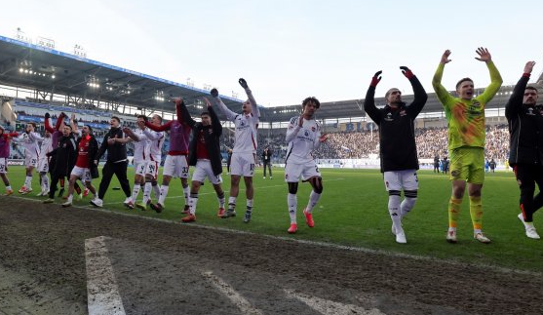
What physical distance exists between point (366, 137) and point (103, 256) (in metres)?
63.1

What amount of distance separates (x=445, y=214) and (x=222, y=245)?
17.3 ft

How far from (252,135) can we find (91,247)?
3623 mm

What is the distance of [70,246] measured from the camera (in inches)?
175

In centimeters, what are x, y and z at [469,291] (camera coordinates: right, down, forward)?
(162, 110, 320)

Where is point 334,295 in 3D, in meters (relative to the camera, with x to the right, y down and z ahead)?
(0.49, 1.10, 3.00)

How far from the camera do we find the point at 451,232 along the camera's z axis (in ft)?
17.1

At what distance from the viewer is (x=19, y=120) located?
4081 cm

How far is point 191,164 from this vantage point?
741 cm

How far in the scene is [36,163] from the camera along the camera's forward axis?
39.9 feet

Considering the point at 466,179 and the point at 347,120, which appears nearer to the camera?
the point at 466,179

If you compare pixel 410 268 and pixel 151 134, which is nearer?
pixel 410 268

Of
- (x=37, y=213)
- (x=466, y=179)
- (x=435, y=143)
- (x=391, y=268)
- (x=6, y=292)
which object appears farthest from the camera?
(x=435, y=143)

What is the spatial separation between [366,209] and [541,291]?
5.29m

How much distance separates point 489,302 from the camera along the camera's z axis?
2954 mm

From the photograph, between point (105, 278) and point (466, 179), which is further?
point (466, 179)

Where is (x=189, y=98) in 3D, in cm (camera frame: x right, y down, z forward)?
(-1293, -920, 5619)

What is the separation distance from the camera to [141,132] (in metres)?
8.42

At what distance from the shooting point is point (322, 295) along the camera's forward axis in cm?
299

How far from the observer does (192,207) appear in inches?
272

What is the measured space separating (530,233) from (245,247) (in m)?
4.14

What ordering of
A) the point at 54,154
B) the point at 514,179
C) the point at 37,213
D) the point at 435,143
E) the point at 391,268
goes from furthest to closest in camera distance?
the point at 435,143
the point at 514,179
the point at 54,154
the point at 37,213
the point at 391,268

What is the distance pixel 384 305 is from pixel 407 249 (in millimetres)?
2044
